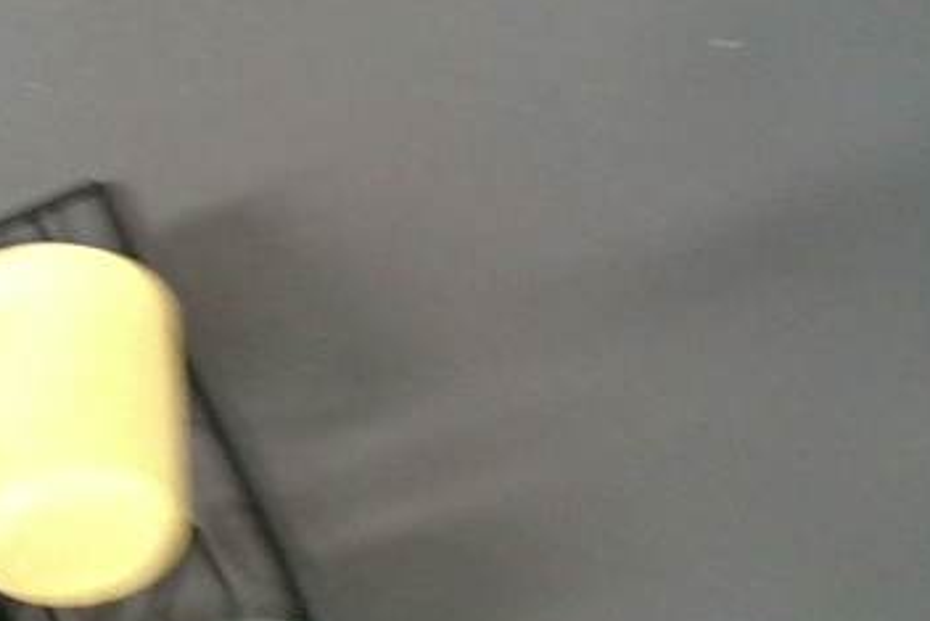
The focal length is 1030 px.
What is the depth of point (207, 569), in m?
0.448
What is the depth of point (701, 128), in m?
0.395
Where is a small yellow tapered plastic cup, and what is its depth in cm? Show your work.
Position in the image: (54, 365)
Endpoints: (45, 245), (72, 604)
Size in pixels = sqrt((72 - 45)**2 + (604 - 245)**2) = 360 px
True size ~ 10.4 cm
Distance from the camera = focal length * true size / size in pixels = 1030 * 10.4 / 360 = 29.8 cm
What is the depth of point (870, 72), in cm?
39.2
